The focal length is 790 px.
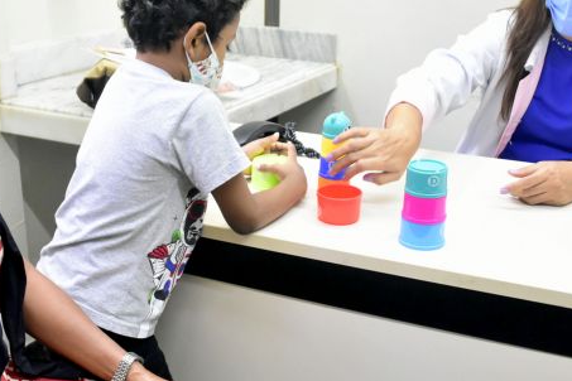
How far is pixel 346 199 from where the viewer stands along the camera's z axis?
1365 mm

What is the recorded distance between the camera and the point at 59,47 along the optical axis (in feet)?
7.84

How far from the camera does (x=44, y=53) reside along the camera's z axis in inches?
91.5

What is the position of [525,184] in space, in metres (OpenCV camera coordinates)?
(0.43, -0.01, 1.47)

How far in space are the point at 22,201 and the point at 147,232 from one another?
1138 mm

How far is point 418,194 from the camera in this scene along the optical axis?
1.27 meters

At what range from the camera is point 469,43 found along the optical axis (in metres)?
1.92

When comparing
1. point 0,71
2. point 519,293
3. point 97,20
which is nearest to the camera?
point 519,293

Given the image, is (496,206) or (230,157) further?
(496,206)

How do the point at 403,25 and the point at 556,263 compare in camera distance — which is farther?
the point at 403,25

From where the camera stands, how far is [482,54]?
75.0 inches

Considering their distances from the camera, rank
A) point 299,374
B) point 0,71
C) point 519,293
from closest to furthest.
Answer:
point 519,293 → point 299,374 → point 0,71

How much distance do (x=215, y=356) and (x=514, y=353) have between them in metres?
0.54

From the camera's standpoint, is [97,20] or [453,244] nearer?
[453,244]

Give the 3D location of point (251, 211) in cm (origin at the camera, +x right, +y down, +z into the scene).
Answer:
(-6, 3, 132)

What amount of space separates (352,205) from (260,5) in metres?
1.71

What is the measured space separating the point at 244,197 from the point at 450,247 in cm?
34

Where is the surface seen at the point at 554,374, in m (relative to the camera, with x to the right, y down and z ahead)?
(0.41, 0.28, 1.24)

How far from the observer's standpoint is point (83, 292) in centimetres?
131

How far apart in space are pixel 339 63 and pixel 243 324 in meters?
1.61

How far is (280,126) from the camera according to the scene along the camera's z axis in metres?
1.67

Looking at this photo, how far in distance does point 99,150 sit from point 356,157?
1.60ft

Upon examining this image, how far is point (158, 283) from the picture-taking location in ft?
4.44
